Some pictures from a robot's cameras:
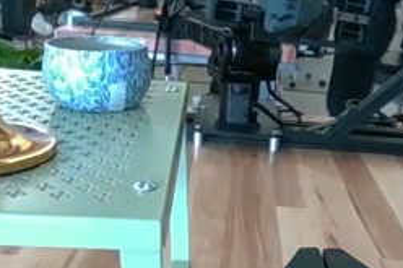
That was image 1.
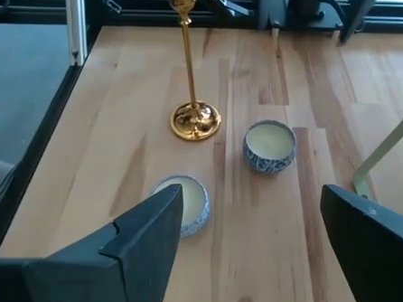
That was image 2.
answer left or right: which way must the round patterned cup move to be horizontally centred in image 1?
Right.
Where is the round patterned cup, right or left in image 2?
Right.
